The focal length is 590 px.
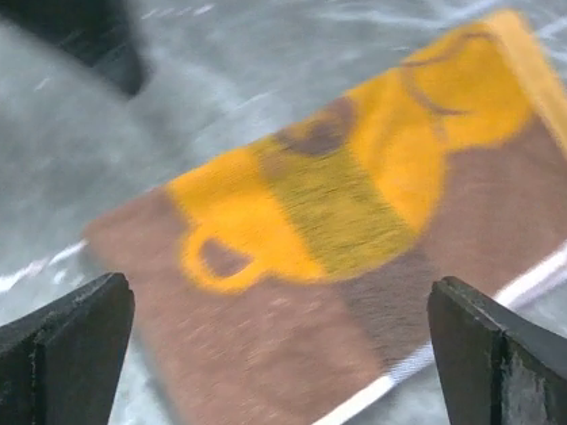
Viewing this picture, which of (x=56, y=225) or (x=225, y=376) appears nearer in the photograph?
(x=225, y=376)

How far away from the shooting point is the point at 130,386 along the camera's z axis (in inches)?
10.15

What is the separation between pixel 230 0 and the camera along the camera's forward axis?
338 mm

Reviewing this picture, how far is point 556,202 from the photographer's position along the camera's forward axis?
0.941 feet

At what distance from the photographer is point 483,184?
0.942 feet

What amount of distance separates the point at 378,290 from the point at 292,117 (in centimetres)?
10.6

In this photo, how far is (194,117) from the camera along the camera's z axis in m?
0.309

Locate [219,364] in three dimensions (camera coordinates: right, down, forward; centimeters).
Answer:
(-2.6, 6.4, 24.5)

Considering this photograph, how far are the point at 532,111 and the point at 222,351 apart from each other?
7.71 inches

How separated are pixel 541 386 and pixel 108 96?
0.276 meters

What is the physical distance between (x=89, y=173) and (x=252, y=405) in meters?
0.138

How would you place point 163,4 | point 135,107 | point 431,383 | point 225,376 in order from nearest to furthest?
1. point 225,376
2. point 431,383
3. point 135,107
4. point 163,4

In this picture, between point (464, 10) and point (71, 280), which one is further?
point (464, 10)

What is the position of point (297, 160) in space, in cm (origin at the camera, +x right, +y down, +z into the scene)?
(0.7, -2.5, 28.0)

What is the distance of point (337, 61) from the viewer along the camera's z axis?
0.330 meters

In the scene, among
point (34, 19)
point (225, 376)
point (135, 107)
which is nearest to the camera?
point (34, 19)

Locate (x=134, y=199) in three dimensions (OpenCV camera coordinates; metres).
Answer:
(-0.067, -0.006, 0.269)

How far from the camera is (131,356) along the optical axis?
262 millimetres

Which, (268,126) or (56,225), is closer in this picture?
(56,225)

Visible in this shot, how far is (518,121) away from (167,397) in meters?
0.218

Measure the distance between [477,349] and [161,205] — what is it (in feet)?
0.616

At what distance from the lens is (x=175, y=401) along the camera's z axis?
0.791 ft

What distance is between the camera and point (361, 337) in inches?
10.07
